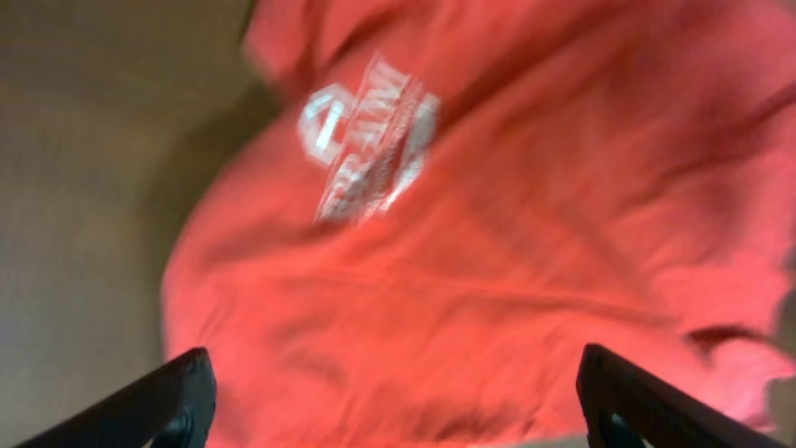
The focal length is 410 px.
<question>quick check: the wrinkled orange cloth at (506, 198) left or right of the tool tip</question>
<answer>right</answer>
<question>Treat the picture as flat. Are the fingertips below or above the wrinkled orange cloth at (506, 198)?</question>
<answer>below</answer>
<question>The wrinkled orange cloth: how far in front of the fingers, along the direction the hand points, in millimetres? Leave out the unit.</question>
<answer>221</answer>
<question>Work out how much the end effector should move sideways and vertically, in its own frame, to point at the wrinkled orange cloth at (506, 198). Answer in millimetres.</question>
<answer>right 84, down 47</answer>
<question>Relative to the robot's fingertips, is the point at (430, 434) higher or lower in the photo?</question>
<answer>lower</answer>
